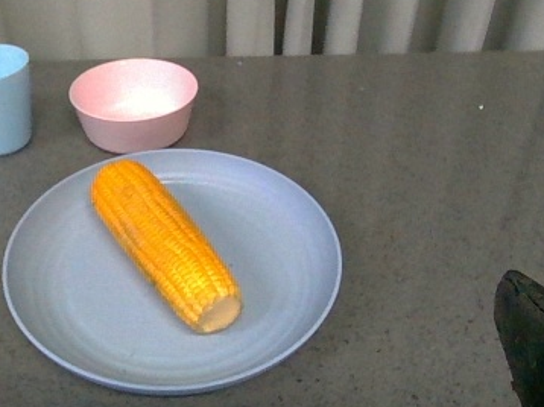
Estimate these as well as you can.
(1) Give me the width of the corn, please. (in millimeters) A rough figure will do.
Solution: It's about 46 mm across.
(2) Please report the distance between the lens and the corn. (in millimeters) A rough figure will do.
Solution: Approximately 382 mm.
